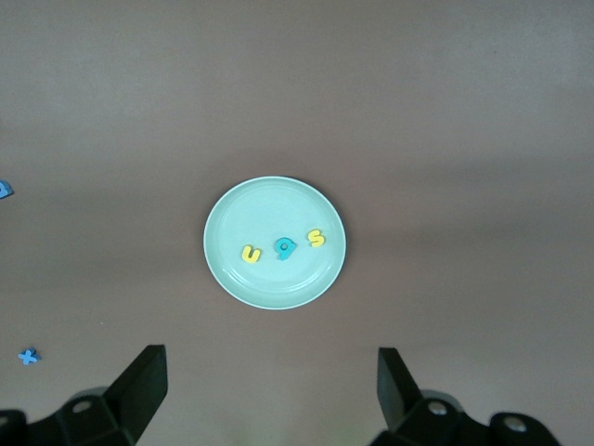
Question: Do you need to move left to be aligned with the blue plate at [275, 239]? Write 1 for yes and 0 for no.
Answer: 1

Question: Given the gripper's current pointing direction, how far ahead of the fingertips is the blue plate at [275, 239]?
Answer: around 14.2 inches

